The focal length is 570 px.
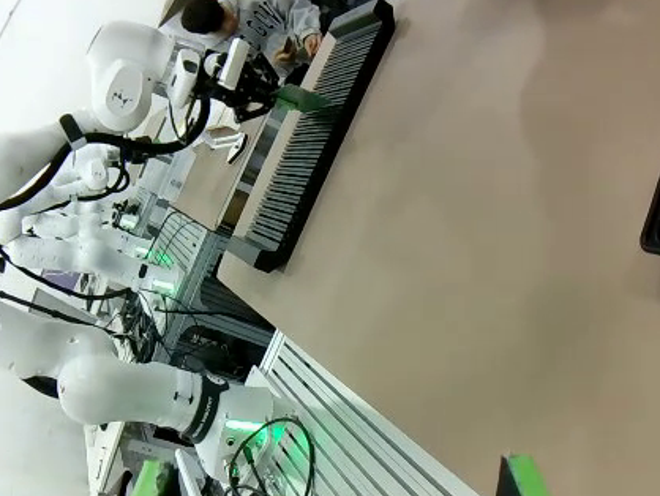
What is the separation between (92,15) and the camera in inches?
175.18

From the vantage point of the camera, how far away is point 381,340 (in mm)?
590

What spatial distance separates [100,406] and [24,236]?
129.1 centimetres

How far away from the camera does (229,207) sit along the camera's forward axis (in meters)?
2.005

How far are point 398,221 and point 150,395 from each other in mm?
548

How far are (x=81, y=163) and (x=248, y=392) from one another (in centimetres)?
146.2

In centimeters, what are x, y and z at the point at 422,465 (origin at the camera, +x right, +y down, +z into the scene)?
(11.8, 27.1, 67.2)

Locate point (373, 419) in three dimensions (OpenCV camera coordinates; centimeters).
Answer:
(6.4, 24.7, 79.5)

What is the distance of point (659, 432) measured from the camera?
0.295 metres

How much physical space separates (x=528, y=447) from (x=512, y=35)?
1.491 ft

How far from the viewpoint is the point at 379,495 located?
27.87 inches

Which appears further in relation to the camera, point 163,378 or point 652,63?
point 163,378

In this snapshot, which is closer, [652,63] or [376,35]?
[652,63]

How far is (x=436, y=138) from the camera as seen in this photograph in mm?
654

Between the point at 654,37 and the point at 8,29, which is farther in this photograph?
the point at 8,29

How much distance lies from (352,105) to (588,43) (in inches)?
17.65

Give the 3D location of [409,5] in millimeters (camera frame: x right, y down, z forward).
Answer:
(130, -400, 874)

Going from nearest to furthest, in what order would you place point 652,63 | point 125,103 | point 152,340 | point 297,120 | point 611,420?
point 611,420 < point 652,63 < point 125,103 < point 297,120 < point 152,340

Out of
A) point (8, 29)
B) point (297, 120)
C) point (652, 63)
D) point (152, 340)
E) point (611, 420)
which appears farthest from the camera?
point (8, 29)

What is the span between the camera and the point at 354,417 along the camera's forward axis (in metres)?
0.835

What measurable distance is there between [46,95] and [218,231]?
3470mm

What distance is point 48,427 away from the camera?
4554 mm

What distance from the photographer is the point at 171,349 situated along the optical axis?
2056mm
